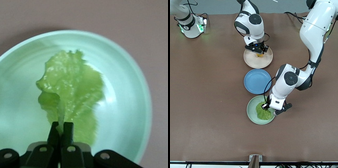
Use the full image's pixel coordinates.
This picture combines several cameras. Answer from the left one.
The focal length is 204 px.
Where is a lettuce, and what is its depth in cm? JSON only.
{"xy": [70, 91], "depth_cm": 18.2}
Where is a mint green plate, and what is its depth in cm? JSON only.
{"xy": [0, 110], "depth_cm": 19.4}
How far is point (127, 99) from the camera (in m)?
0.237
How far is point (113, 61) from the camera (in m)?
0.221
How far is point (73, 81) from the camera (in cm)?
18.4
